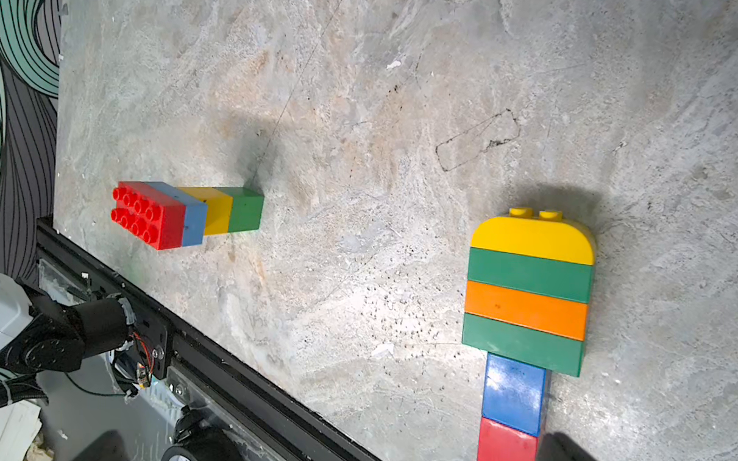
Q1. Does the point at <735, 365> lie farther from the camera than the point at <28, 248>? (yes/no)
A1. no

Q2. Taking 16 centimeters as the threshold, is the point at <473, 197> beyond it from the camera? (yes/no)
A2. yes

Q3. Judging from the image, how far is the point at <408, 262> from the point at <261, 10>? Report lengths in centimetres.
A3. around 25.3 centimeters

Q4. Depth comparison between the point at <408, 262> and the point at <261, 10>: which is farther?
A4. the point at <261, 10>

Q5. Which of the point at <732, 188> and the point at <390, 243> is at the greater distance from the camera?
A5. the point at <390, 243>

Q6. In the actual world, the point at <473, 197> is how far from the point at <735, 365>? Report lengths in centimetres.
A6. around 15.2 centimeters

